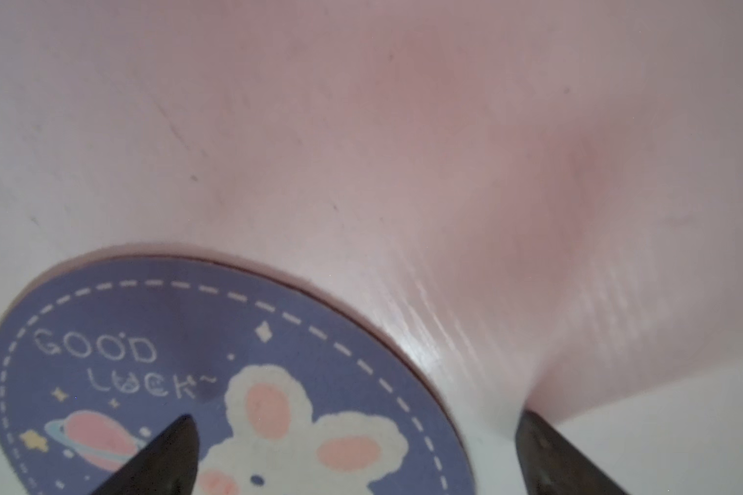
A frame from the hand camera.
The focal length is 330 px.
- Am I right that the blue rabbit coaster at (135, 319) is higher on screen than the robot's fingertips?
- yes
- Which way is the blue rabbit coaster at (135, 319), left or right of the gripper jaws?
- left
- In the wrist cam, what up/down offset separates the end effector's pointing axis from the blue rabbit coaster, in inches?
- up: 1 inch
